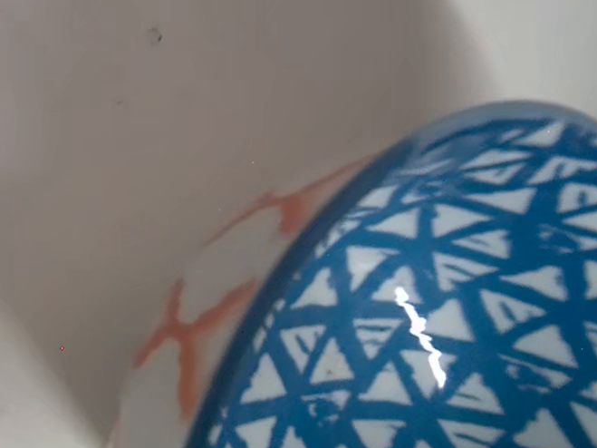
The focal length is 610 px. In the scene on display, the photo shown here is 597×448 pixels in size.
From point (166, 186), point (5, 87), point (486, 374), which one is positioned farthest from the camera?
point (486, 374)

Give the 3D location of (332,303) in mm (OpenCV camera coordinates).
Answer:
(6, 16, 145)

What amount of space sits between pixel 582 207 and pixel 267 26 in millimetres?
65

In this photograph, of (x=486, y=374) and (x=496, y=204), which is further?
(x=486, y=374)

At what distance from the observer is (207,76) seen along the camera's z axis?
130mm

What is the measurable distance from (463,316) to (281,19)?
7.1 cm

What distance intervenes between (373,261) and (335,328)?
0.016 metres

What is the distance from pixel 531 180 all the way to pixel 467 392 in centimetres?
5.3

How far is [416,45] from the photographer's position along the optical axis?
0.563 feet

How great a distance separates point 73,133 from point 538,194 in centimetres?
8.2

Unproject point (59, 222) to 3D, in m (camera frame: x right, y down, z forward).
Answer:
(-0.045, 0.000, 0.111)

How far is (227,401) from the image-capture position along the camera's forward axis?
0.069 m

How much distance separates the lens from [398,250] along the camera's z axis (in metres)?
0.143

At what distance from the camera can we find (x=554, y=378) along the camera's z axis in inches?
5.93

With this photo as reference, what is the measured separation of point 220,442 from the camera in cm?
13.4

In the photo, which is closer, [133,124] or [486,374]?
[133,124]

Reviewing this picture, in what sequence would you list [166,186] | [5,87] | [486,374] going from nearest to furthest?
1. [5,87]
2. [166,186]
3. [486,374]

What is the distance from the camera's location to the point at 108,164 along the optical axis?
0.382 ft

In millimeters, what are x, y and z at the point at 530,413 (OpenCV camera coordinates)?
(44, 36, 153)

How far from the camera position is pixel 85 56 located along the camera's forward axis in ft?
0.362

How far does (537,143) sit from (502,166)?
0.034 ft

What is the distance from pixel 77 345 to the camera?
0.117m

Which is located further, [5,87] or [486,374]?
[486,374]
